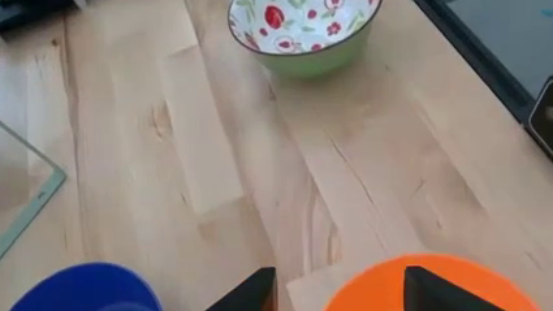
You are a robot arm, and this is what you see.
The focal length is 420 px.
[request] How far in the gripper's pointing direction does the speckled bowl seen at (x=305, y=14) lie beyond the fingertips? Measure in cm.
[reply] about 31.0 cm
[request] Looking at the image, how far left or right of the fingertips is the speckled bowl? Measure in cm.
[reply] left by 1.1 cm
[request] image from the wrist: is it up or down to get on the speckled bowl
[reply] up
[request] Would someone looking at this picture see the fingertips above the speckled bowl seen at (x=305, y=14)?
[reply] no
